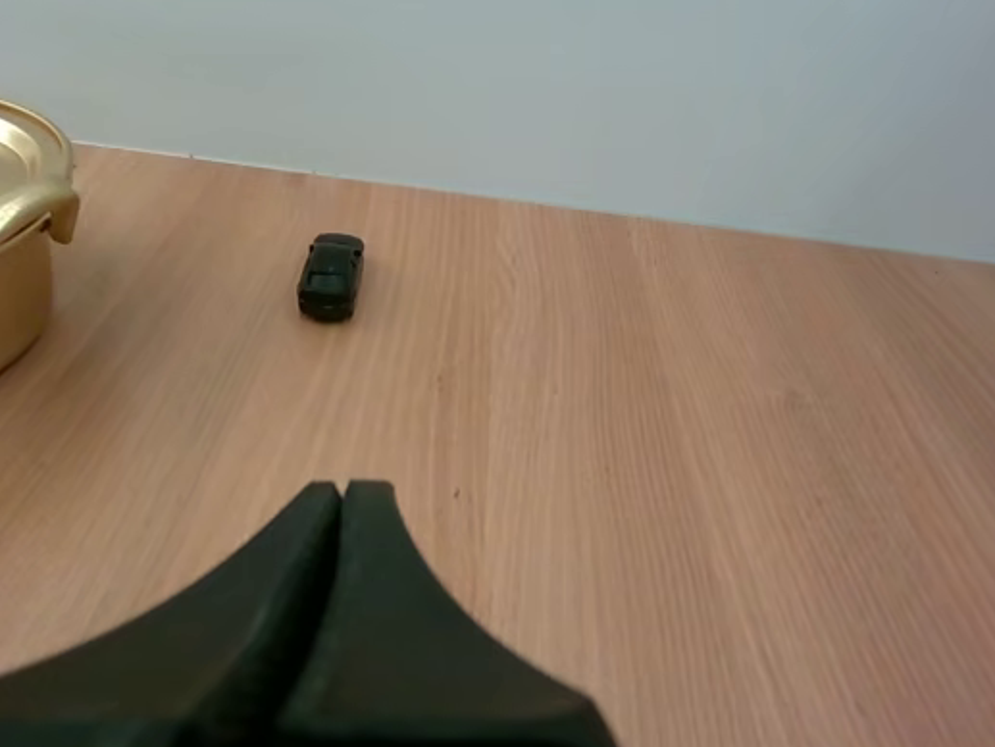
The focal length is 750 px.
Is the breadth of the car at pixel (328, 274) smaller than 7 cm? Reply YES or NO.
YES
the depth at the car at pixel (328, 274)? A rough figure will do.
around 36 cm
